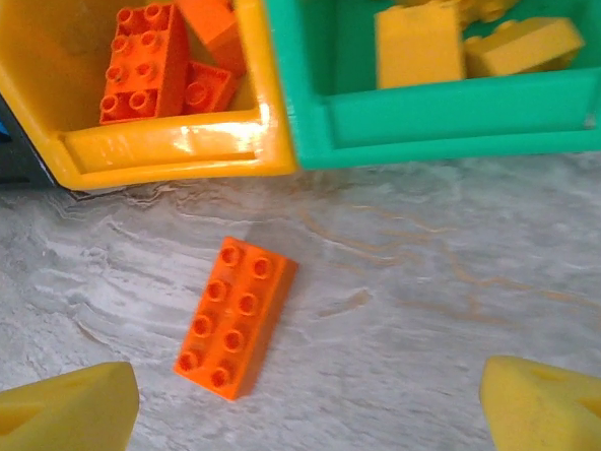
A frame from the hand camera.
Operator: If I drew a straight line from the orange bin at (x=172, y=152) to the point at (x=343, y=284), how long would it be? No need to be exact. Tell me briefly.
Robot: 10cm
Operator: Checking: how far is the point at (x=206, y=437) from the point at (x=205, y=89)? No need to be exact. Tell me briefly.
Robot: About 17cm.
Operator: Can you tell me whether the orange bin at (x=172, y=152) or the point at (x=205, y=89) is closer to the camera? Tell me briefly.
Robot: The orange bin at (x=172, y=152) sits closer.
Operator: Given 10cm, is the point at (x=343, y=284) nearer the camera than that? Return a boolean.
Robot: false
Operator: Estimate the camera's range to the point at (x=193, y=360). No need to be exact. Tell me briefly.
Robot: 17cm from the camera.
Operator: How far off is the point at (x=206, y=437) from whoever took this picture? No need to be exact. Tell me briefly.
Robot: Depth: 18cm.
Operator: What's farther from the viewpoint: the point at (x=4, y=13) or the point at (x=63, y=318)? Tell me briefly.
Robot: The point at (x=63, y=318), it's more distant.
